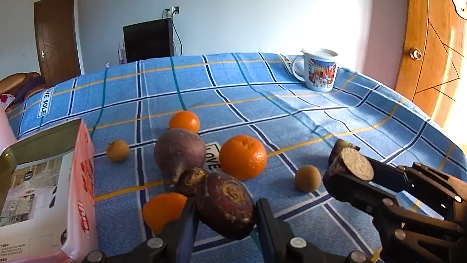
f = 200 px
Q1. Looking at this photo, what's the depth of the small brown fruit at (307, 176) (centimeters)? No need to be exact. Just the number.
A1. 18

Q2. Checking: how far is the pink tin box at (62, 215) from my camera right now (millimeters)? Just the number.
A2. 144

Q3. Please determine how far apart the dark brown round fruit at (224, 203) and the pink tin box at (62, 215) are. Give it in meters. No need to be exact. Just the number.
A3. 0.17

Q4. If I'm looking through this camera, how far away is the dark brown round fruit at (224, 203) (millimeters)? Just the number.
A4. 102

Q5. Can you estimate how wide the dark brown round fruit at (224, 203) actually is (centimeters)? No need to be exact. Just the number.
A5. 4

